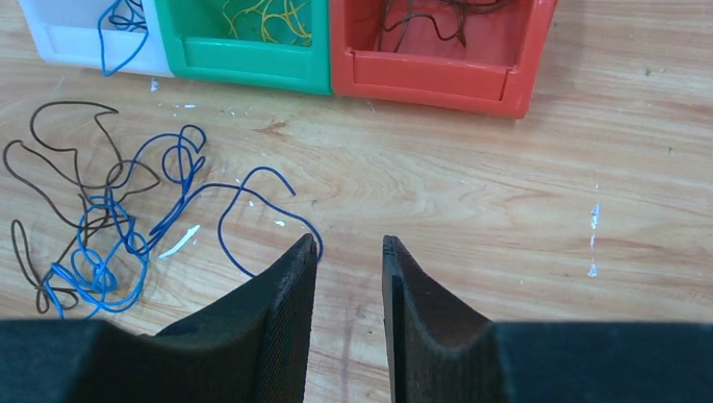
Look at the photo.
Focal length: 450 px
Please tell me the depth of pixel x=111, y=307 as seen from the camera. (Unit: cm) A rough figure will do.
About 30 centimetres.
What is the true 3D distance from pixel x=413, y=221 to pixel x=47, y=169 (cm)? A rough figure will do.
Roughly 29 centimetres in a straight line.
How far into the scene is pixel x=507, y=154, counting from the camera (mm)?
It's 277 millimetres away.
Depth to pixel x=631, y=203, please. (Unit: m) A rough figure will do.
Roughly 0.25 metres from the viewpoint.
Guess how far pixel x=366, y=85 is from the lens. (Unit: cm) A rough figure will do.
I'd say 27 centimetres.
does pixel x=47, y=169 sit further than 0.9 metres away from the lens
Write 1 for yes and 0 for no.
0
